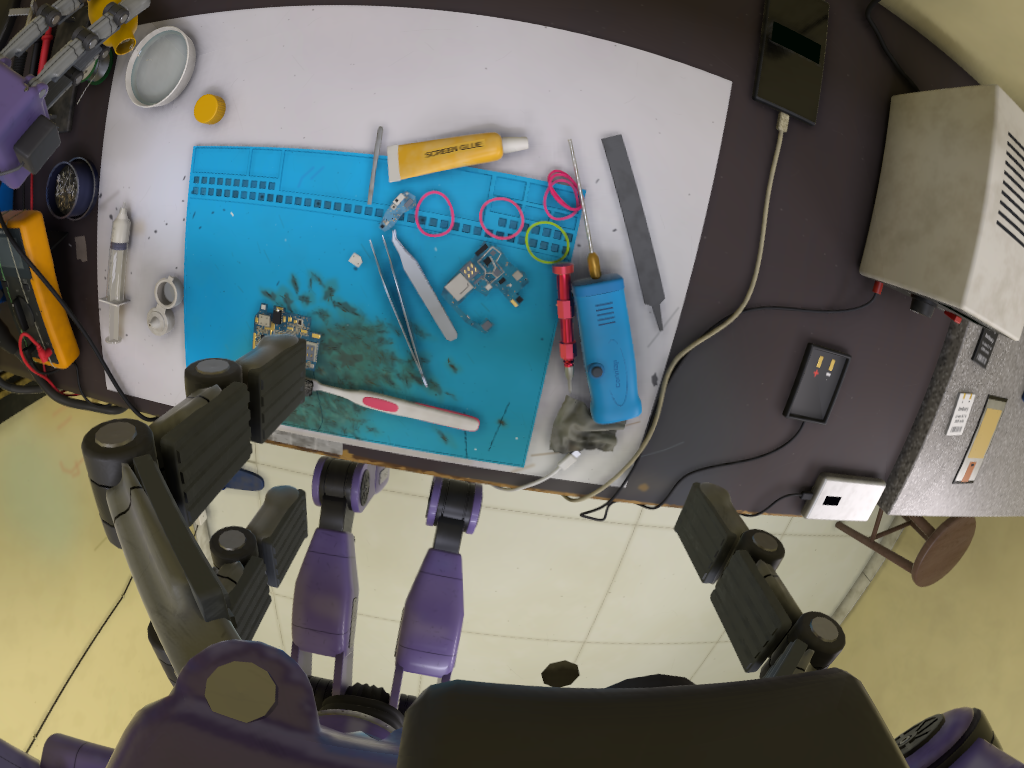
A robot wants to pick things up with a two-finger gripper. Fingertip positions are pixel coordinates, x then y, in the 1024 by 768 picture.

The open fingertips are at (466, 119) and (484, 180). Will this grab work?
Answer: Yes

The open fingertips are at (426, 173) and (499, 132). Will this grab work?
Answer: No

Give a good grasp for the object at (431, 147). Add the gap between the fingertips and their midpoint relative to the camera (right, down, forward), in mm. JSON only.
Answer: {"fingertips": [[448, 123], [459, 181]], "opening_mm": 49, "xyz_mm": [-46, -184, 349]}

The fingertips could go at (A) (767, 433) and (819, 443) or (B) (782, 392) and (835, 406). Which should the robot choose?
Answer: B

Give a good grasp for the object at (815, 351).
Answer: [[784, 386], [838, 399]]

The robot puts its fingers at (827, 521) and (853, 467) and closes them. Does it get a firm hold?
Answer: Yes

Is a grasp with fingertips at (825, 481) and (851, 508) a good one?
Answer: No

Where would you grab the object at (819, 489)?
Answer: [[824, 522], [852, 466]]

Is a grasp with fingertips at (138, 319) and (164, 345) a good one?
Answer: No

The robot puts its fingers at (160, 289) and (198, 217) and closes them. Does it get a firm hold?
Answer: No

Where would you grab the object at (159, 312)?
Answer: [[147, 334], [183, 271]]

